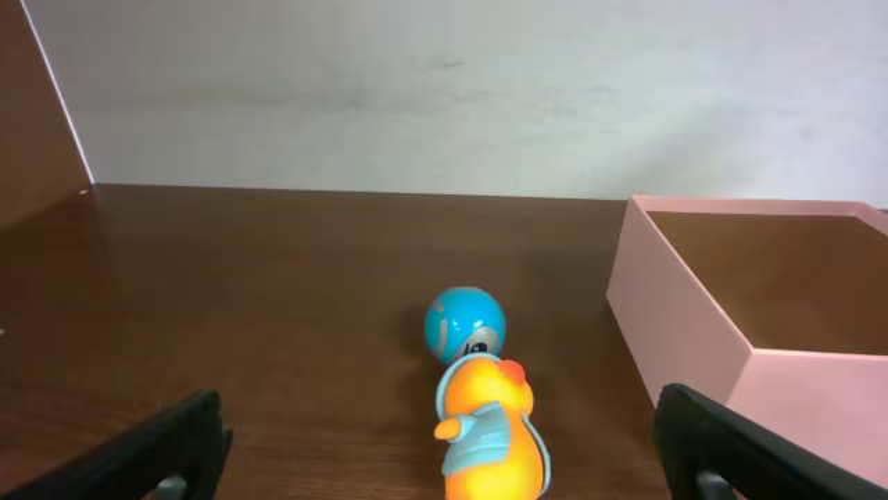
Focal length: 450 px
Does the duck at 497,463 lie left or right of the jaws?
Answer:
Right
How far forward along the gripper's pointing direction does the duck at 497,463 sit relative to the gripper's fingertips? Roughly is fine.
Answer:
About 82 mm
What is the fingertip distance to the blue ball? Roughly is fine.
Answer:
About 220 mm
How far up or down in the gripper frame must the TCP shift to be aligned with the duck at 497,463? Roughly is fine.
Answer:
119 mm down
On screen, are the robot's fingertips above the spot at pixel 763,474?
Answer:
Yes
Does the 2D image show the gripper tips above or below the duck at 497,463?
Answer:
Above
